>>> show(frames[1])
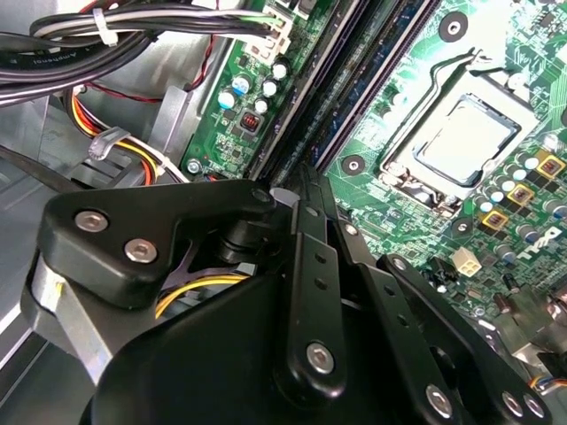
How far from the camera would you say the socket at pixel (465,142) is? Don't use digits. Seventeen centimetres
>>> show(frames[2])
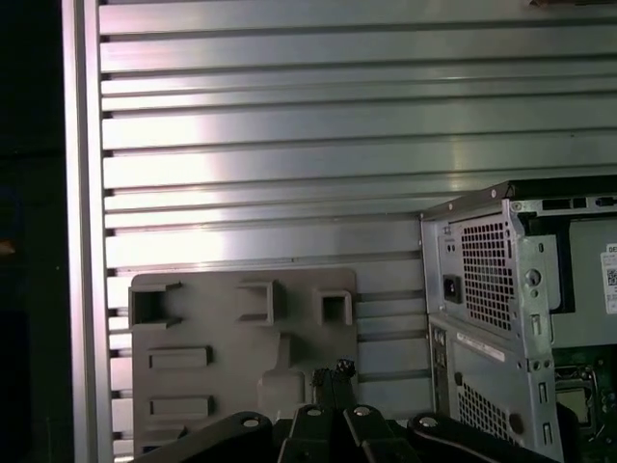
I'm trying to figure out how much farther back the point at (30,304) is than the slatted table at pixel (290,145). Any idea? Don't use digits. Seventy-seven centimetres
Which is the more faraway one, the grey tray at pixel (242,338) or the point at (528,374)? The grey tray at pixel (242,338)
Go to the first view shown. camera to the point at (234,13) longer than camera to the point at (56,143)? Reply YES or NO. NO
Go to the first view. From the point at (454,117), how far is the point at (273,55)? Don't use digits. Nine centimetres
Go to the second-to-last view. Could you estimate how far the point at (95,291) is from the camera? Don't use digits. Seven centimetres
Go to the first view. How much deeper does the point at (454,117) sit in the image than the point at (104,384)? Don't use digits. Eleven centimetres
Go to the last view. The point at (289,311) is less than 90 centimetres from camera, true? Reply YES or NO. YES
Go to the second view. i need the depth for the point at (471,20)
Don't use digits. Forty centimetres
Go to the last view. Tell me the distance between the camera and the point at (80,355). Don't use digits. Thirty-seven centimetres
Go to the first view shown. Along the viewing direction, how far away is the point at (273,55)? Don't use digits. Fourteen centimetres
